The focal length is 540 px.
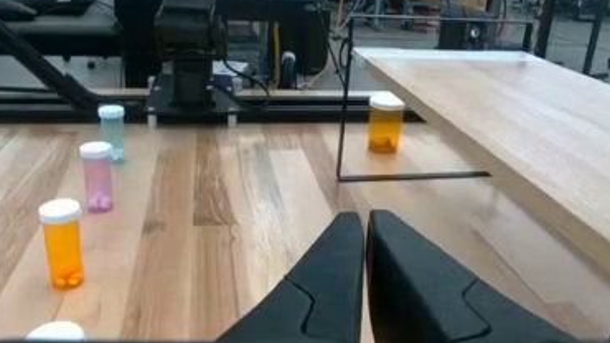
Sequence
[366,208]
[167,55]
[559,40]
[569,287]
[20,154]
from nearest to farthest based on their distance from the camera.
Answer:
[569,287]
[366,208]
[20,154]
[167,55]
[559,40]

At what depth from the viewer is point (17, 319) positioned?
0.36 metres

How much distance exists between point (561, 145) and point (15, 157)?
21.97 inches

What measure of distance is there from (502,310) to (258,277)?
366 mm

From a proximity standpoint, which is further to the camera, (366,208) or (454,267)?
(366,208)

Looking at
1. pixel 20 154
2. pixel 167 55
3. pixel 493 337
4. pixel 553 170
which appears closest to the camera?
pixel 493 337

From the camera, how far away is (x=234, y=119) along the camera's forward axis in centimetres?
73.5

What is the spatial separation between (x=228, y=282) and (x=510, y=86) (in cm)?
26.9

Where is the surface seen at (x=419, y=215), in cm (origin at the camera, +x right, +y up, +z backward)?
(11.4, -4.3, -53.1)

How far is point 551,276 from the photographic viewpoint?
44.2cm

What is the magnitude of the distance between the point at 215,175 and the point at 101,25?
2.079 ft

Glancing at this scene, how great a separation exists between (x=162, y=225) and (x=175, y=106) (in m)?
0.29

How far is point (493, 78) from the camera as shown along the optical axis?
0.45 m

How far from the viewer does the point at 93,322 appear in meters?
0.36

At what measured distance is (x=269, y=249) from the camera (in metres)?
0.46

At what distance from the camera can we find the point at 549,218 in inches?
9.30

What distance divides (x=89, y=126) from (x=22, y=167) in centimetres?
14.3

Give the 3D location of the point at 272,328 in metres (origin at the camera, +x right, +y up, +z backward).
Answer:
(-0.004, -0.018, -0.062)

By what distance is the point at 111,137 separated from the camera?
623mm

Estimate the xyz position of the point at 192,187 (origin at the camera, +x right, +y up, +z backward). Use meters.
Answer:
(-0.116, -0.016, -0.556)

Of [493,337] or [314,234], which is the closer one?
[493,337]

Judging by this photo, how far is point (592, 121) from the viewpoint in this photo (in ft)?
1.13

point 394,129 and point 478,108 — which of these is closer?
point 478,108
